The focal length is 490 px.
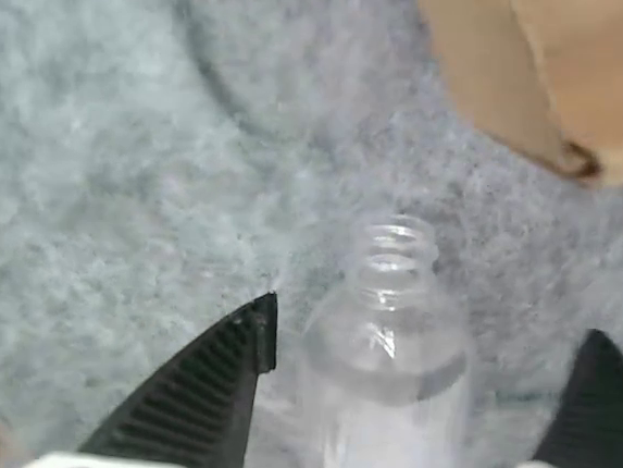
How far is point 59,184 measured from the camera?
127mm

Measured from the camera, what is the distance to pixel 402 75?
0.395 ft

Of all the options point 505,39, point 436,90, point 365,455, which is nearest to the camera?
point 505,39

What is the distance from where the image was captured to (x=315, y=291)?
13.8 cm

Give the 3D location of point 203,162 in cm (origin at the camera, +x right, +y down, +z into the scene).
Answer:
(-2.7, -1.8, 12.6)

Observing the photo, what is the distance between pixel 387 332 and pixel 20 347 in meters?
0.103

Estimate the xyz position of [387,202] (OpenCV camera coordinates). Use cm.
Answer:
(2.0, -0.8, 13.1)

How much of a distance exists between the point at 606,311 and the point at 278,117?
0.112 meters

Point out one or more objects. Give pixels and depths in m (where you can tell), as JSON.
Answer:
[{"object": "cardboard box", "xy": [535, 70], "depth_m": 0.068}, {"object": "uncapped clear bottle", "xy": [388, 343]}]

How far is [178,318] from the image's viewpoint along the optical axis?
0.140 metres

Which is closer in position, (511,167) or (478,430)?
(511,167)

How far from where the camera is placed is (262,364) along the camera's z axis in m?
0.117

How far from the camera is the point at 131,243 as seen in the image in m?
0.132

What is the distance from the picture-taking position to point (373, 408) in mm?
138

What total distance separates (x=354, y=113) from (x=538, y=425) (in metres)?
0.117

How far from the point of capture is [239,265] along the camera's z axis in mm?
135

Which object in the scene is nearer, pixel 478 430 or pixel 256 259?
pixel 256 259

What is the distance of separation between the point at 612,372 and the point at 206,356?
0.276ft
